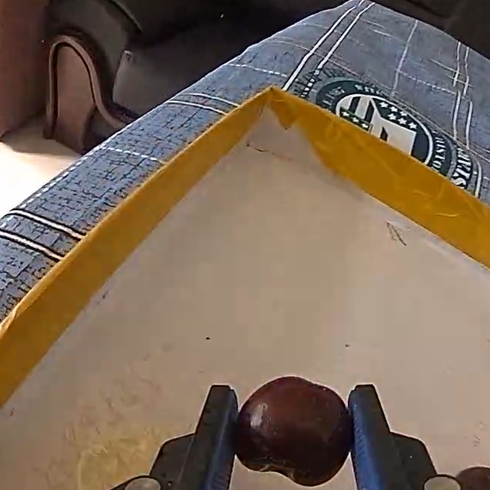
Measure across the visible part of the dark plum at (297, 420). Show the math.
Physical size: about 2.5 cm
Edges: (280, 475), (310, 381)
Size in pixels = sqrt((310 - 280)^2 + (475 - 381)^2) = 99 px
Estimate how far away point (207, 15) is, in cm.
122.6
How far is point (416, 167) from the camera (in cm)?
26.9
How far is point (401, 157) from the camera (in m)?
0.268
